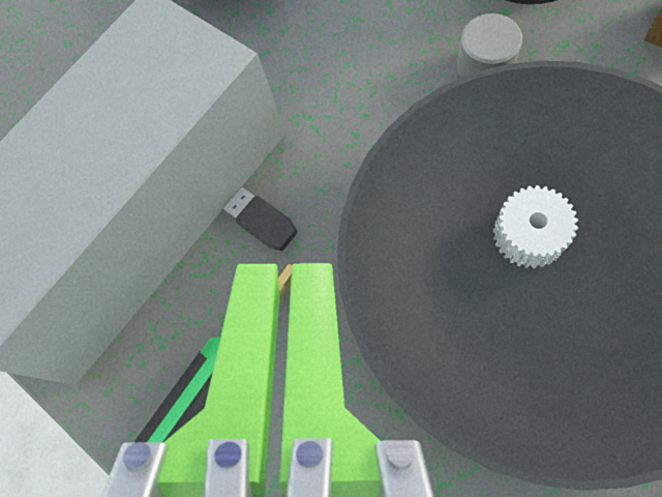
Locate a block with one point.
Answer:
[93, 195]

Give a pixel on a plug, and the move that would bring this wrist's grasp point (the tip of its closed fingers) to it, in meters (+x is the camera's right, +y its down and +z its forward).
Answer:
(262, 220), offset (-0.022, -0.021, 0.143)

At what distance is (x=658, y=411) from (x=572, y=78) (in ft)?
0.464

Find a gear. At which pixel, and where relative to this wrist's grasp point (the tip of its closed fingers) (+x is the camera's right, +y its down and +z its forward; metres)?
[541, 215], offset (0.102, -0.022, 0.117)

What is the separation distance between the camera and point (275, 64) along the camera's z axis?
318mm

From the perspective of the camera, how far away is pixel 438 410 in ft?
0.746

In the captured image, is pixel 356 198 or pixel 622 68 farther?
pixel 622 68

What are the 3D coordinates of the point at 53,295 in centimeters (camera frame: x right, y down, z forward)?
(-10.4, 1.8, 22.1)

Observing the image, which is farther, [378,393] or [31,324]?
[378,393]

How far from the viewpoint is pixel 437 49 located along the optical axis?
310 millimetres

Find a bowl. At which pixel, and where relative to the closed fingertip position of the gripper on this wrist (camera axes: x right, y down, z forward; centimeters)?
(583, 326), offset (11.9, 2.6, 11.5)

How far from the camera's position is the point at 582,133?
26.8cm

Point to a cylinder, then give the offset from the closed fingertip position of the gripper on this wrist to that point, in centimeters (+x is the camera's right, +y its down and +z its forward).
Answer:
(488, 44), offset (8.5, -10.4, 14.1)

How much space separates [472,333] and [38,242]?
180 mm

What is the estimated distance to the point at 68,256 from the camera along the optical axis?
8.67 inches

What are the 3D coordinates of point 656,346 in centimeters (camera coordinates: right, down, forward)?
(13.5, 4.0, 24.4)

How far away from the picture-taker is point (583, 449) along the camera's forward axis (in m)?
0.221

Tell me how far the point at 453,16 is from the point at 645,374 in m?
0.201

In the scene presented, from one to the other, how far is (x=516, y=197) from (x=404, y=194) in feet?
0.159

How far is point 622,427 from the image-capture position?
22.7cm

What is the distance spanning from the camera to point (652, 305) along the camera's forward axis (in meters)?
0.253
